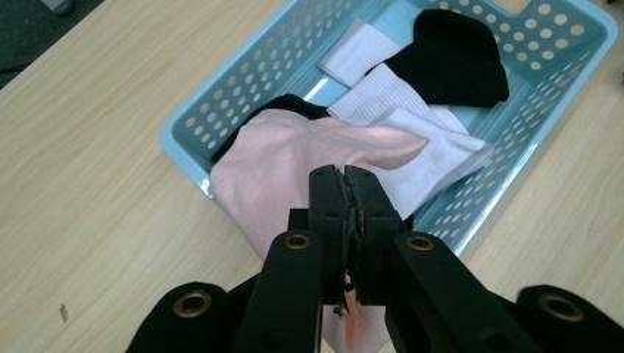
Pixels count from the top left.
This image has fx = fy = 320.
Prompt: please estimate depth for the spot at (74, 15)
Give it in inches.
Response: 42.3 inches

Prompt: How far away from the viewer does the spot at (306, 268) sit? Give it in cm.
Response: 6.4 centimetres

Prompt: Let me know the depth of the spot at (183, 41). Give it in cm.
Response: 33.8 centimetres

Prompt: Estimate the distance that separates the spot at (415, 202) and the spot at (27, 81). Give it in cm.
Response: 40.7 centimetres

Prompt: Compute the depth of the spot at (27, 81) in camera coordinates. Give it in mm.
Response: 329 millimetres

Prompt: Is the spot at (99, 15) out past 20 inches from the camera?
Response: no

